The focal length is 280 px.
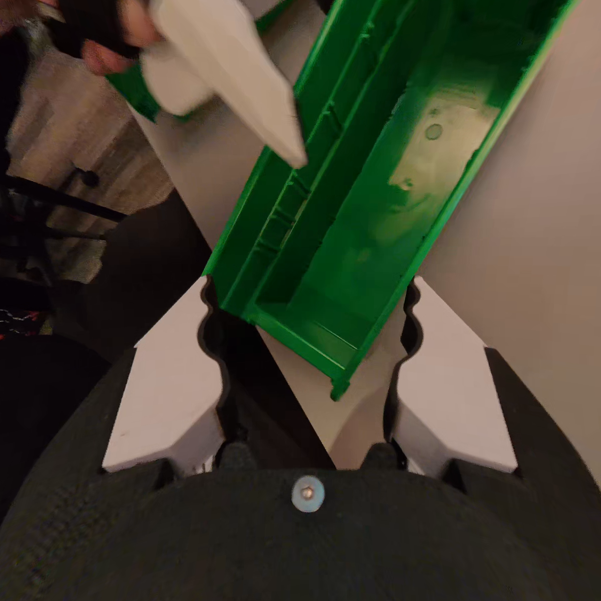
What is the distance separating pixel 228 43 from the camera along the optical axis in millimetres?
93

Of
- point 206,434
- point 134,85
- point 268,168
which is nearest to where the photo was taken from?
point 206,434

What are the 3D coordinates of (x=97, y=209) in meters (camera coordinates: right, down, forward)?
(-0.514, -0.231, 0.736)

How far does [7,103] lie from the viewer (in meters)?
0.191

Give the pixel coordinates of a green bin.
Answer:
(133, 92)

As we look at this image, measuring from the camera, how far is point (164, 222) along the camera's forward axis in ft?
1.158

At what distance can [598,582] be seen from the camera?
1.62 inches

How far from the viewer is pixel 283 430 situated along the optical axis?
27.7cm

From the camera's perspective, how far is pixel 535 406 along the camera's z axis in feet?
0.219

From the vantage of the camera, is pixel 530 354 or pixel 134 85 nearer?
pixel 530 354

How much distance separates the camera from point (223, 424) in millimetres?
72

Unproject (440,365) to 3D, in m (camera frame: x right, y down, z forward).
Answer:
(0.041, 0.019, 0.079)

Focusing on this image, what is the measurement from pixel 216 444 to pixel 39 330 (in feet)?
6.639

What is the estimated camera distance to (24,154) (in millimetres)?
1724

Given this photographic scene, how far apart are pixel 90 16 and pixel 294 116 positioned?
7.1 centimetres

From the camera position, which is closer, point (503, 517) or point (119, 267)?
point (503, 517)

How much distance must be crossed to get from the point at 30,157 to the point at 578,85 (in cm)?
241.4

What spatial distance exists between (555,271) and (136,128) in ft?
5.579
